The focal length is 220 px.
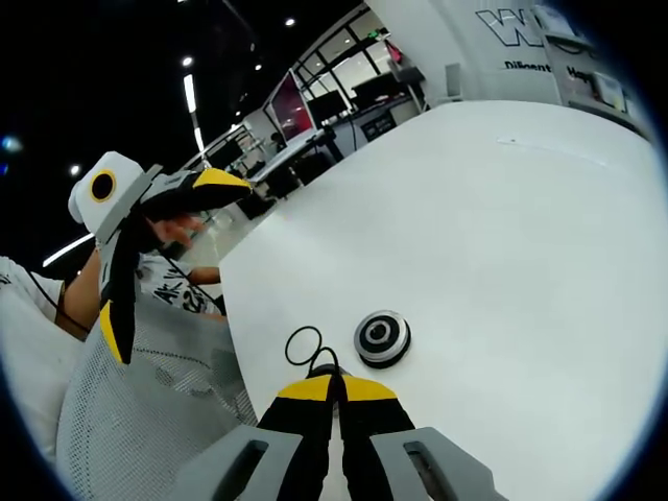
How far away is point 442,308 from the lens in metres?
0.163

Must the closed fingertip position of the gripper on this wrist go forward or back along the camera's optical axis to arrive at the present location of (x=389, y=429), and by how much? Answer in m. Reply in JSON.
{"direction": "back", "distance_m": 0.068}

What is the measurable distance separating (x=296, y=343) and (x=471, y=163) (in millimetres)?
371

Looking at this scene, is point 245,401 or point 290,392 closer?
point 290,392

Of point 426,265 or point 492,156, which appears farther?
point 492,156

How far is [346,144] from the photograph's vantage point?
1.715 m

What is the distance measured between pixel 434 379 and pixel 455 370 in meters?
0.016

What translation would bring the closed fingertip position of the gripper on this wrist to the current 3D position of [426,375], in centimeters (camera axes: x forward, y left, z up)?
(0.7, -5.9, -1.6)

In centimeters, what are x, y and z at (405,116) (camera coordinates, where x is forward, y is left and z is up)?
(176.9, -68.9, 149.3)

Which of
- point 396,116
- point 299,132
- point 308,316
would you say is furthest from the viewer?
point 396,116

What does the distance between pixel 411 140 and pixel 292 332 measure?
0.546 meters

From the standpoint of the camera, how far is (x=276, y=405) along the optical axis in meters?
0.071

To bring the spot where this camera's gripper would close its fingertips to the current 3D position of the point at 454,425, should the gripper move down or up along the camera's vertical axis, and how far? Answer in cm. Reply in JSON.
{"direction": "down", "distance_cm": 3.9}

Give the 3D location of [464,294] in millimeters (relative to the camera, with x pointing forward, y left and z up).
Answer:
(159, -106, -25)

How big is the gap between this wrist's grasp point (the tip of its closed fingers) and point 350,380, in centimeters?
3.0

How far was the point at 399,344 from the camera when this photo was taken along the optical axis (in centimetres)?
14.2

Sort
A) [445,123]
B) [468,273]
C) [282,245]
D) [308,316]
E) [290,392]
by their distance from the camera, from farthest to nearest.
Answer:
[445,123] → [282,245] → [308,316] → [468,273] → [290,392]

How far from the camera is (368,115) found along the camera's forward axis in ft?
5.363

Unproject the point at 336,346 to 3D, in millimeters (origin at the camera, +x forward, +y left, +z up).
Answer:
(188, 0, -72)

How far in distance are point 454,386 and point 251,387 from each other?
0.631 feet

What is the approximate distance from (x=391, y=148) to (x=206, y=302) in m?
0.826

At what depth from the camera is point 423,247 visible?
8.66 inches

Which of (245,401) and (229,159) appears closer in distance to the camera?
(245,401)

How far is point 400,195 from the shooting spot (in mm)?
316

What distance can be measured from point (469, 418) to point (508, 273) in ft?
0.395

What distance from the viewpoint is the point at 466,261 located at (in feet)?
0.591

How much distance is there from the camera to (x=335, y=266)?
0.271 meters
